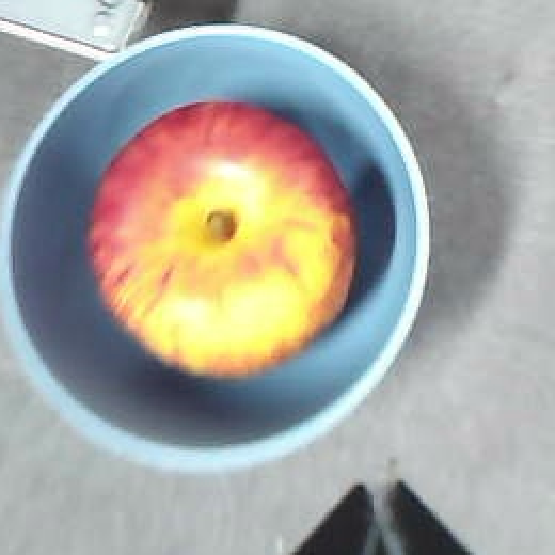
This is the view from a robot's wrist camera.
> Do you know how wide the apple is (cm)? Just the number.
7.4
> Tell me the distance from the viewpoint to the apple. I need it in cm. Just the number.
25.8
